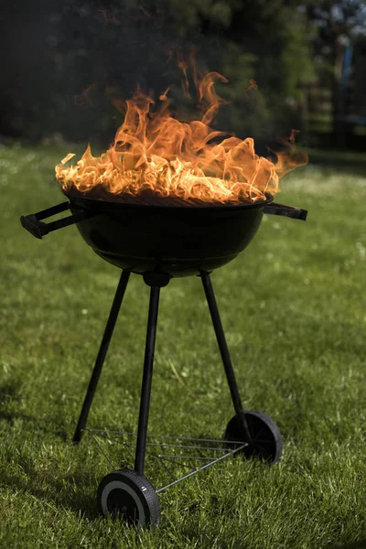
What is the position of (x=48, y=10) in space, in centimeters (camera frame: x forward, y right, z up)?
(1769, -361, 712)

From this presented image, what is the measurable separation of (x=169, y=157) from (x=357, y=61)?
22.8m

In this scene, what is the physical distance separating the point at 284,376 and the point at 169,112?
189cm

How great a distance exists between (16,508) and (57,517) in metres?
0.17

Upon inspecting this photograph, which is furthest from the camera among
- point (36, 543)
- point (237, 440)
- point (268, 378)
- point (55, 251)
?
point (55, 251)

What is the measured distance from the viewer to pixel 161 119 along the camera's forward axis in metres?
2.87

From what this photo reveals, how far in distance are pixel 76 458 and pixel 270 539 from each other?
102 centimetres

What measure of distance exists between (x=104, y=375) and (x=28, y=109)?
15747mm

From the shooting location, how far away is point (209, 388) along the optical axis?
13.0ft

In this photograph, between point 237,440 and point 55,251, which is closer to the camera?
point 237,440

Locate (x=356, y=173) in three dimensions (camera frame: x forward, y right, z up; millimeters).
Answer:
(15391, 4068, 2372)

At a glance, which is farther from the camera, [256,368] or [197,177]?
[256,368]

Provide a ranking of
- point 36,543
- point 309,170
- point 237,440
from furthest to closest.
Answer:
point 309,170 > point 237,440 > point 36,543

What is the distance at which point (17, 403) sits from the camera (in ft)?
11.8

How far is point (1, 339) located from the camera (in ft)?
14.7

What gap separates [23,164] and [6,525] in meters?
11.3

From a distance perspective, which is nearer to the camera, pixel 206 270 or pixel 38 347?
pixel 206 270

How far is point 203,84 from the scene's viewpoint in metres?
3.06

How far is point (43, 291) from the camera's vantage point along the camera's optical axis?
18.2 ft

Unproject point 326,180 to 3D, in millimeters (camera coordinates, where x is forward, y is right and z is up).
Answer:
(13461, 2939, 1925)

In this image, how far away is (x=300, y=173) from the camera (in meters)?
14.6

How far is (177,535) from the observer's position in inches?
98.6

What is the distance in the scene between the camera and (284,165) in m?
3.11
